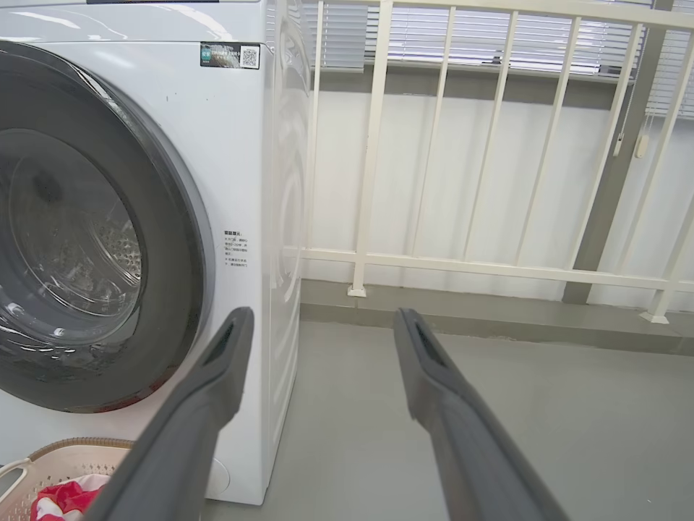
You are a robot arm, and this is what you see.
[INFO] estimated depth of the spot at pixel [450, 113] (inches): 55
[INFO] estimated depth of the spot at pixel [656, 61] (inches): 52
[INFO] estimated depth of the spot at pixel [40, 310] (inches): 21
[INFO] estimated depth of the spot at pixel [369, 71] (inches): 54
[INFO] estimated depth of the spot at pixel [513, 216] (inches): 58
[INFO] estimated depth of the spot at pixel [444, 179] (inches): 57
